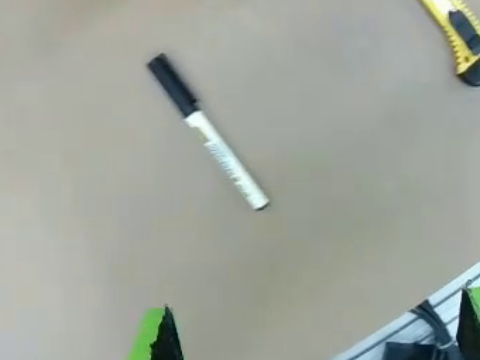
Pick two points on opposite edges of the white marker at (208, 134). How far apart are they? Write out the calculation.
Real span ≈ 13.7 cm
Edges: (154, 58), (261, 208)
Apparent span = √((261 − 154)² + (208 − 58)²) = 184 px
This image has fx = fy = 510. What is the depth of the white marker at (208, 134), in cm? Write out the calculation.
Distance from the camera = focal length × real span / apparent span = 510 × 13.7 / 184 = 38.0 cm
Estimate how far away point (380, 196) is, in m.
0.385
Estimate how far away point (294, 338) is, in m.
0.405
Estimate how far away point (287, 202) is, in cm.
38.5
